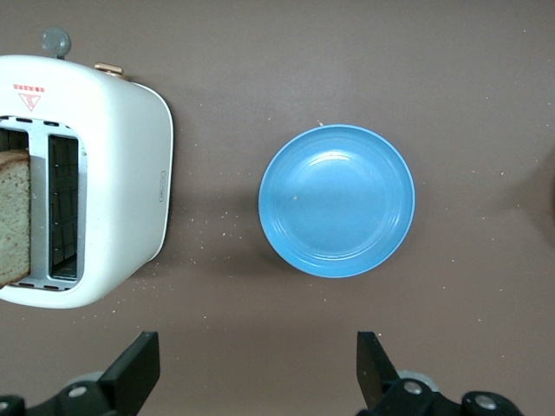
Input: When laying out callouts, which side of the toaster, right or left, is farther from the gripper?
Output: left
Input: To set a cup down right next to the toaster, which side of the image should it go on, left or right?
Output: left
